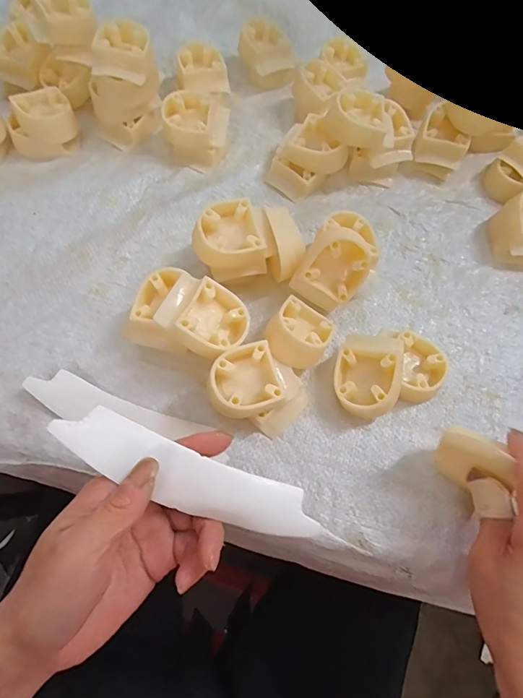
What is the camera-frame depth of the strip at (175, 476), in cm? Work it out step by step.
Edge pixels: (51, 421), (319, 533)
Physical span parallel to the image plane ≈ 16.3 cm
Span in the image = √((319 − 51)² + (533 − 421)²) = 290 px
Focal length ≈ 400 px
Distance from the camera = focal length × physical span / span in the image = 400 × 16.3 / 290 = 22.5 cm
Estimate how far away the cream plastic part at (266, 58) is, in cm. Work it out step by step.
Edge pixels: (250, 19), (283, 86)
Physical span parallel to the image plane ≈ 8.0 cm
Span in the image = √((283 − 250)² + (86 − 19)²) = 75 px
Distance from the camera = focal length × physical span / span in the image = 400 × 8.0 / 75 = 42.7 cm
